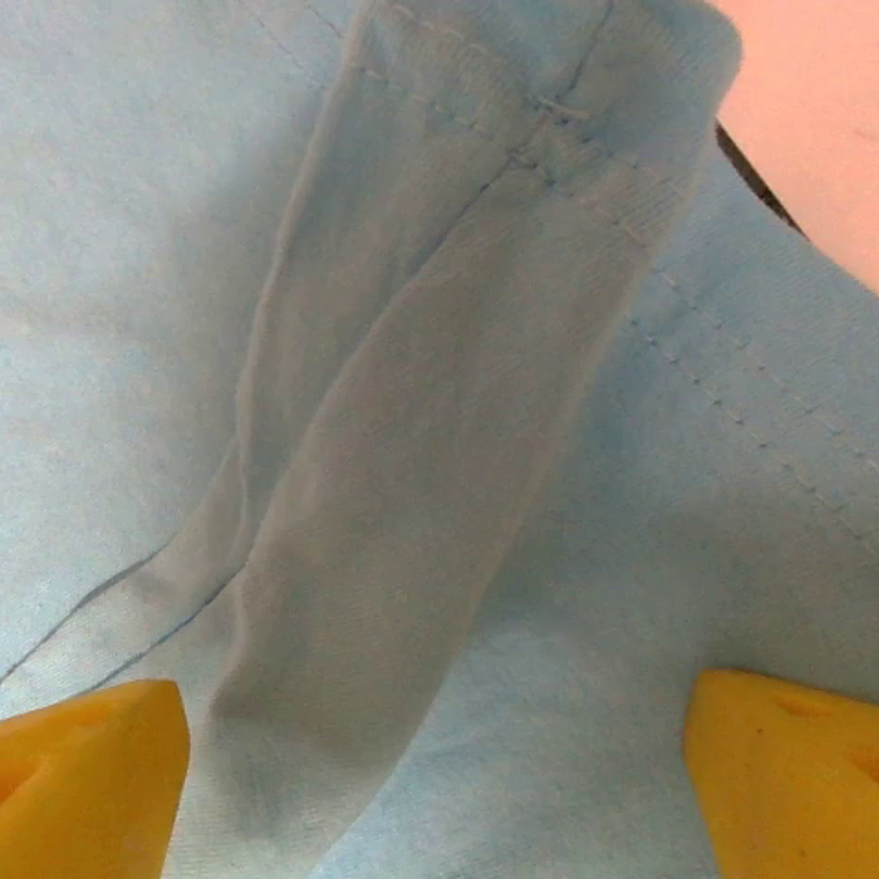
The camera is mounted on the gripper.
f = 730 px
What is the lateral distance, with direction, from the gripper tips to the blue shirt at pixel (422, 515)? -> Left: 0.2 cm
Need the vertical delta between the gripper's pointing axis and the blue shirt at pixel (422, 515) in end-effector coordinates. -> Up: 2.0 cm
